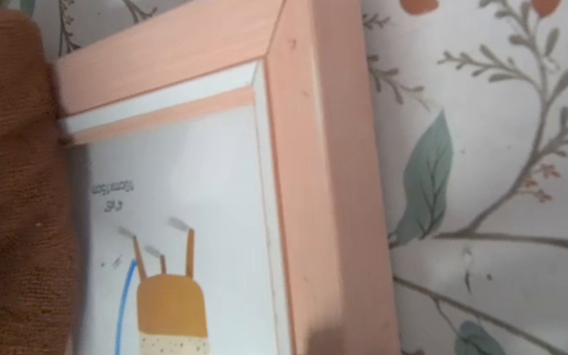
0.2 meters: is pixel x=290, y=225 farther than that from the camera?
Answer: Nope
